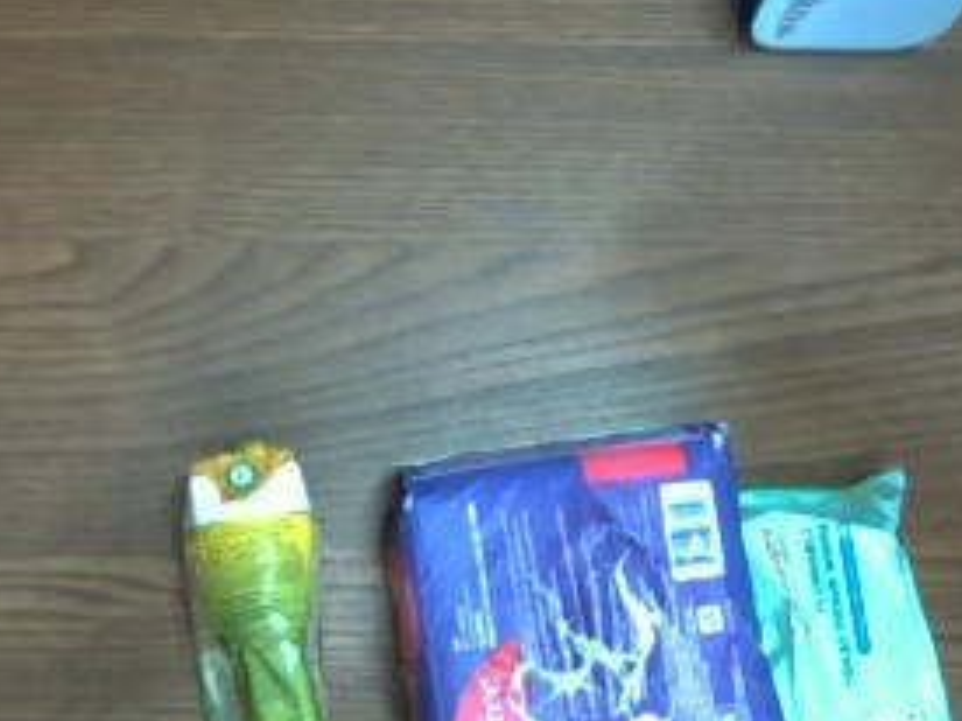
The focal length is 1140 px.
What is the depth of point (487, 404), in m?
0.45
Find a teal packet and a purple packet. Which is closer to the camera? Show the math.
Teal packet: pixel (848, 642), depth ≈ 41.5 cm
Purple packet: pixel (592, 687), depth ≈ 37.6 cm
Depths: 37.6 < 41.5
Closer: purple packet
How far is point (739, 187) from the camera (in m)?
0.48
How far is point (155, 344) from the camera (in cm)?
44.3
